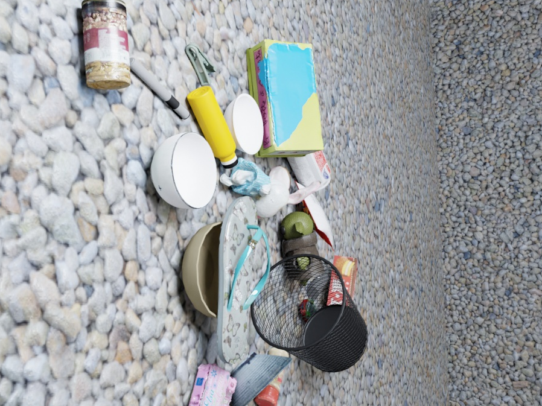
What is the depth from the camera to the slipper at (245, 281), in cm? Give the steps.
Edges: (246, 195), (237, 365)
Real size parallel to the image plane ≈ 26.7 cm
Apparent size = √((246 − 237)² + (365 − 195)²) = 170 px
Focal length ≈ 550 px
Distance = focal length × real size ÷ apparent size = 550 × 26.7 ÷ 170 = 86.4 cm
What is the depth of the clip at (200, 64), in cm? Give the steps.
Edges: (190, 43), (209, 85)
Real size parallel to the image plane ≈ 7.6 cm
Apparent size = √((209 − 190)² + (85 − 43)²) = 46 px
Distance = focal length × real size ÷ apparent size = 550 × 7.6 ÷ 46 = 90.9 cm
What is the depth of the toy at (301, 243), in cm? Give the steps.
Edges: (296, 211), (301, 270)
Real size parallel to the image plane ≈ 12.5 cm
Apparent size = √((301 − 296)² + (270 − 211)²) = 59 px
Distance = focal length × real size ÷ apparent size = 550 × 12.5 ÷ 59 = 116.5 cm
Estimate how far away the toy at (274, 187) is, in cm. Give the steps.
Edges: (219, 178), (329, 181)
Real size parallel to the image plane ≈ 20.4 cm
Apparent size = √((329 − 219)² + (181 − 178)²) = 110 px
Distance = focal length × real size ÷ apparent size = 550 × 20.4 ÷ 110 = 102.0 cm
